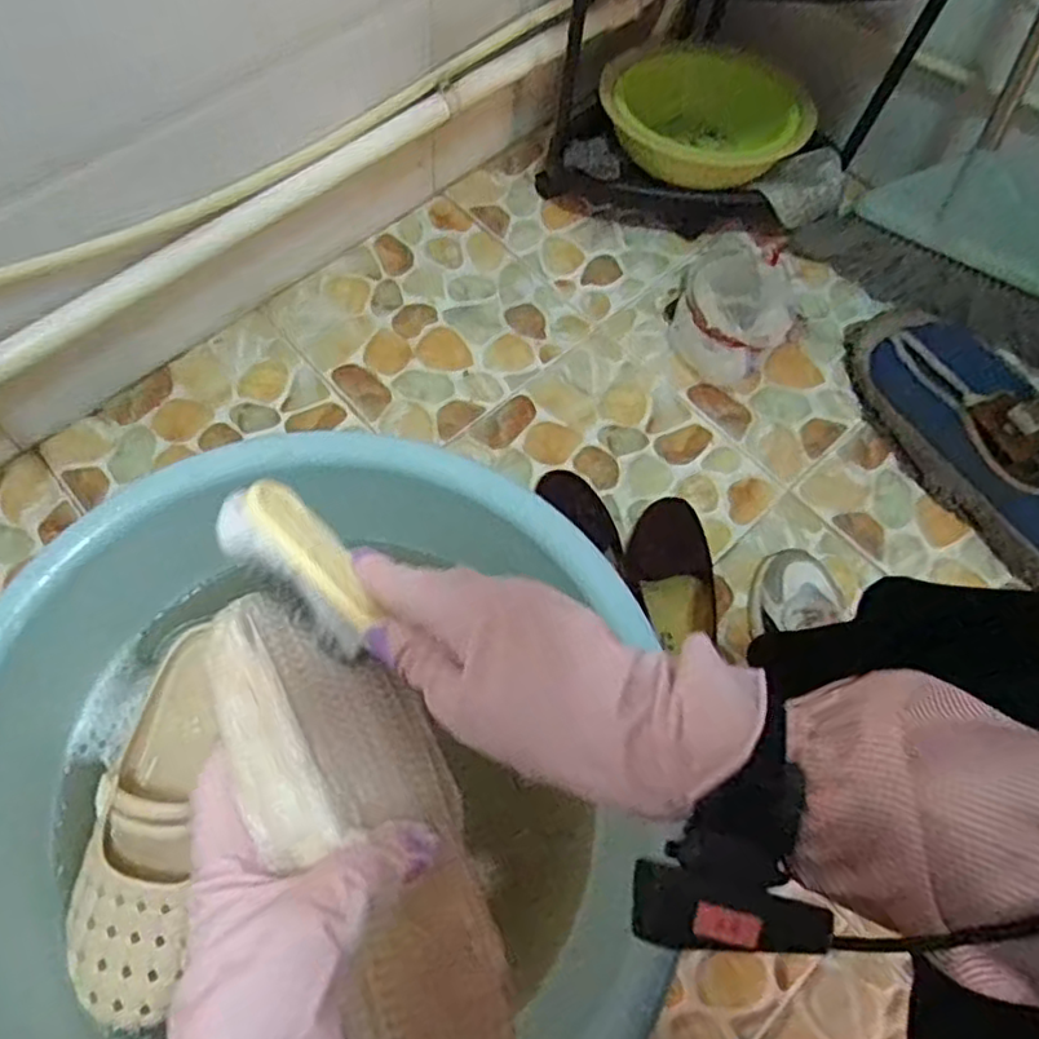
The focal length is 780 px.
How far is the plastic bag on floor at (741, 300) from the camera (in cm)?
96.5
